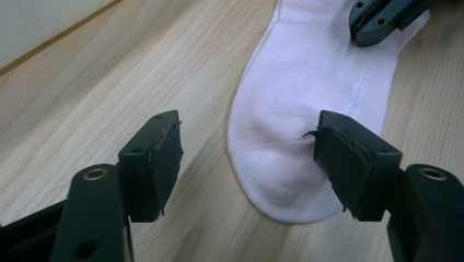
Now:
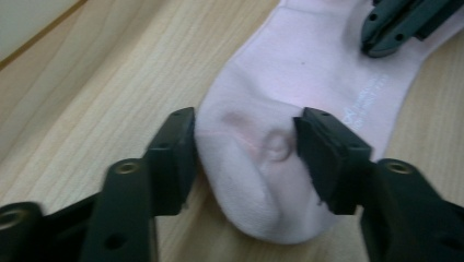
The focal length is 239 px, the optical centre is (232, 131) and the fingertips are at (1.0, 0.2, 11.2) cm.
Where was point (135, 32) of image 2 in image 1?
[160, 29]
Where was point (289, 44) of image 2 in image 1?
[292, 49]
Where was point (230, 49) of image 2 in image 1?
[241, 50]
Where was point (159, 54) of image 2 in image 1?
[180, 47]
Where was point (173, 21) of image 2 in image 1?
[193, 23]
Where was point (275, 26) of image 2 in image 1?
[274, 38]
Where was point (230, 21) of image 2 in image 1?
[242, 27]
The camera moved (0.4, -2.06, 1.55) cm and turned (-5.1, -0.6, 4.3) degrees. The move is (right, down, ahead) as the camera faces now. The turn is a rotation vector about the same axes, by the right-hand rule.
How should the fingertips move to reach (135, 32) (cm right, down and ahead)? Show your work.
In image 1: (160, 29)
Lens distortion: small
Without the rotation = (160, 29) rotated by (5.1, 0.6, -4.3) degrees = (151, 9)
Shift in y = 9 - 32 = -23 px
Pixels from centre = 9 - 131 = -122 px
Depth = (focal length × move down - pixels from centre × move ahead) / shift = (239 × (-2.06) - (-122) × 1.55) / (-23) = (-492.34 - (-189.1)) / (-23) = -303.24 / (-23) = 13.2 cm
Right of the camera = (x - centre x) × depth / focal length = (135 - 232) × 13.2 / 239 = -5.4 cm
Down from the camera = (y - centre y) × depth / focal length = (32 - 131) × 13.2 / 239 = -5.5 cm
Offset = (right, down, depth) - fingertips = (-5.4, -5.5, 13.2) - (1.0, 0.2, 11.2) = (-6.4, -5.7, 2.0) cm
Is that point where the fingertips would close? no
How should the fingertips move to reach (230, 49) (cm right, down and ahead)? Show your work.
In image 1: (241, 50)
Lens distortion: small
Without the rotation = (241, 50) rotated by (5.1, 0.6, -4.3) degrees = (237, 25)
Shift in y = 25 - 49 = -24 px
Pixels from centre = 25 - 131 = -106 px
Depth = (focal length × move down - pixels from centre × move ahead) / shift = (239 × (-2.06) - (-106) × 1.55) / (-24) = (-492.34 - (-164.3)) / (-24) = -328.04 / (-24) = 13.7 cm
Right of the camera = (x - centre x) × depth / focal length = (230 - 232) × 13.7 / 239 = -0.1 cm
Down from the camera = (y - centre y) × depth / focal length = (49 - 131) × 13.7 / 239 = -4.7 cm
Offset = (right, down, depth) - fingertips = (-0.1, -4.7, 13.7) - (1.0, 0.2, 11.2) = (-1.1, -4.9, 2.5) cm
Is that point where the fingertips would close? no
